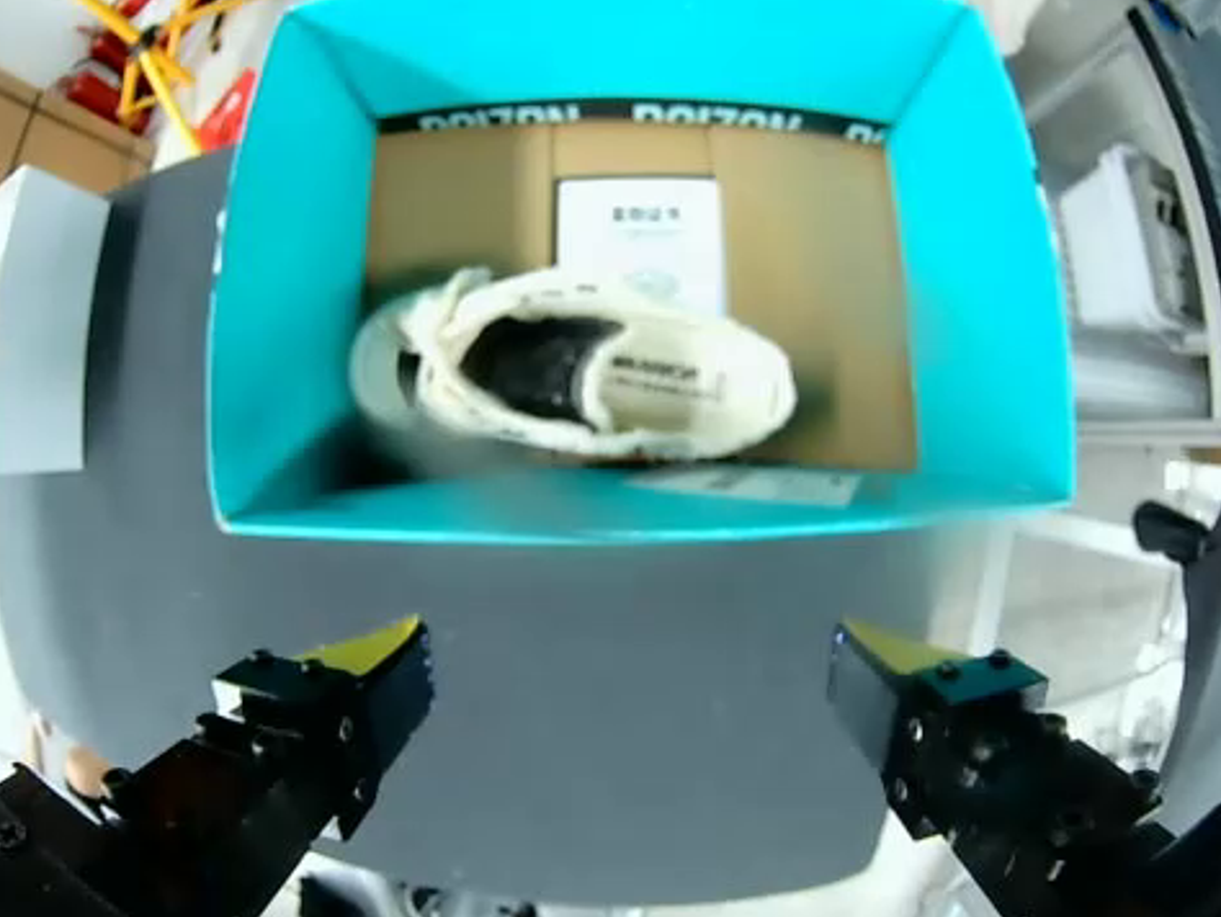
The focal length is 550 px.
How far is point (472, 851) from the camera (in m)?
0.351
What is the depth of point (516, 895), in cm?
35.3
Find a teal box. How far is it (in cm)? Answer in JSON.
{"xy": [403, 47], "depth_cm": 24.7}
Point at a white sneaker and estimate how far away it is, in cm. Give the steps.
Position in the image: (549, 359)
Endpoints: (561, 452), (588, 279)
Span in pixels = sqrt((588 - 561)**2 + (452 - 279)**2) = 175 px
True span ~ 8.2 cm
Depth = focal length * true span / span in pixels = 550 * 8.2 / 175 = 25.8 cm
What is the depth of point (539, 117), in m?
0.330
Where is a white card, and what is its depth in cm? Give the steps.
Position in the image: (647, 230)
Endpoints: (557, 245), (722, 245)
Span in pixels = 722 - 557 = 165 px
True span ~ 11.0 cm
Depth = focal length * true span / span in pixels = 550 * 11.0 / 165 = 36.7 cm
